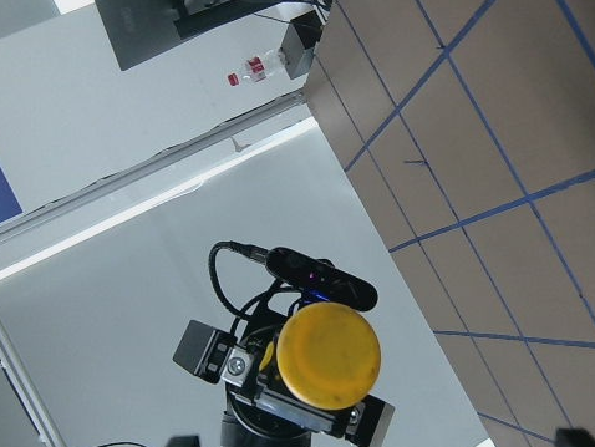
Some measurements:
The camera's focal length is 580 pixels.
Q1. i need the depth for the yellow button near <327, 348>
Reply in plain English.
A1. About 21 centimetres from the camera.

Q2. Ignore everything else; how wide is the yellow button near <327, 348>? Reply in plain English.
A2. I'd estimate 4 centimetres.

